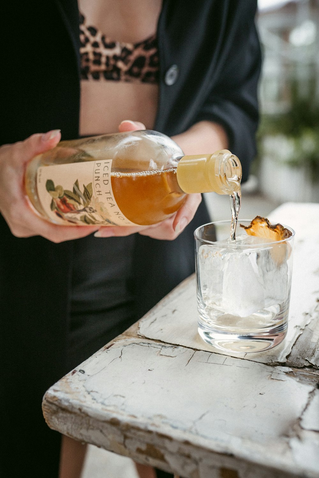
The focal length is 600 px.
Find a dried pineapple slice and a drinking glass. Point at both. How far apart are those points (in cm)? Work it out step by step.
Dried pineapple slice: pixel (271, 236), depth ≈ 51.1 cm
Drinking glass: pixel (242, 287), depth ≈ 47.5 cm
Offset in the image plane ≈ 5.1 cm
Depth offset = 51.1 - 47.5 = 3.6 cm
Total distance = √(offset in the image plane² + depth offset²) = √(5.1² + 3.6²) = 6.2 cm
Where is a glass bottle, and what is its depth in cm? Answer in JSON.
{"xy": [123, 179], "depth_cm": 53.4}
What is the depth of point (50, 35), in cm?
68.3
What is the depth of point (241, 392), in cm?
44.2
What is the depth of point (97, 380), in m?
0.461
